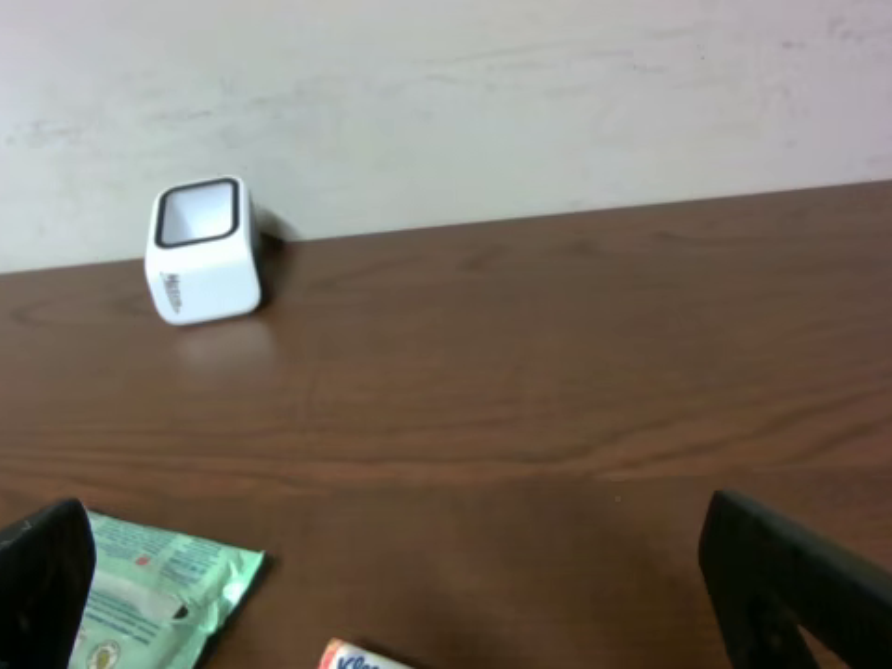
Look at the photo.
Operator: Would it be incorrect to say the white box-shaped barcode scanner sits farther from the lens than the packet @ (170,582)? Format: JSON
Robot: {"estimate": "no"}
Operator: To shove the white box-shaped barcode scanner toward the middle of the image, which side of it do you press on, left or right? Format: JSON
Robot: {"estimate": "left"}
